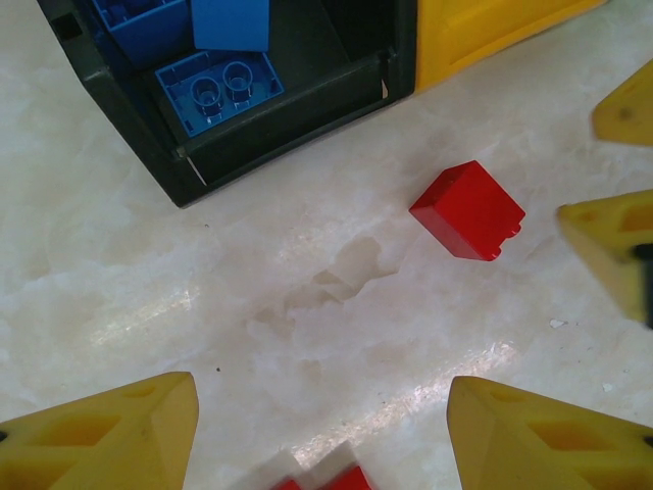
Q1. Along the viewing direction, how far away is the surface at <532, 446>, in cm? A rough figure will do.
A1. 6

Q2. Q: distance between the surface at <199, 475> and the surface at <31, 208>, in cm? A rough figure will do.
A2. 16

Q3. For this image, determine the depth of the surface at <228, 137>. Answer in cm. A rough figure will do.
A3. 16

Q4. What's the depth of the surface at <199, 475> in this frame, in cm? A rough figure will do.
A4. 21

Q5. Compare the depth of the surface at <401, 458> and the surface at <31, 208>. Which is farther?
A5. surface at <401, 458>

